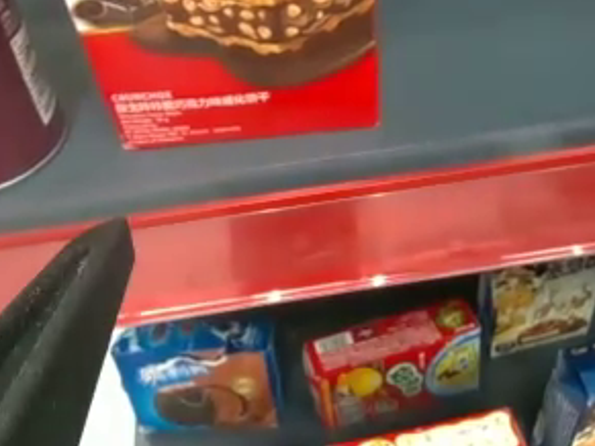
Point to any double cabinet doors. The camera can't see the double cabinet doors from here.
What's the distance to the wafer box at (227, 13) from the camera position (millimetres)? Approximately 212 millimetres.
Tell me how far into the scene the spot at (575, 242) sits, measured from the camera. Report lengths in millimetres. Approximately 240 millimetres.
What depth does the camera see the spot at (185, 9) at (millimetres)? Approximately 211 millimetres.
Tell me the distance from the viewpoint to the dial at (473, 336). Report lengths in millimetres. I can't find the dial in this picture.
